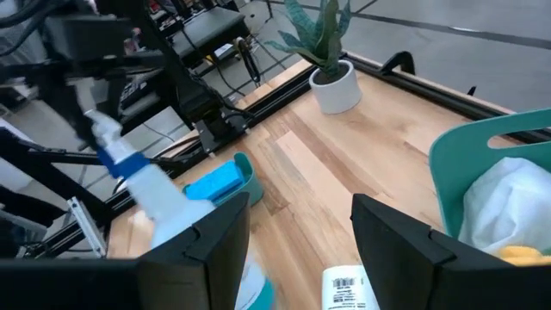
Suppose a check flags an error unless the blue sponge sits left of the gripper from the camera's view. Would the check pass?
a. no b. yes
b
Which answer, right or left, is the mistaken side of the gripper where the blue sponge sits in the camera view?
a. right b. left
a
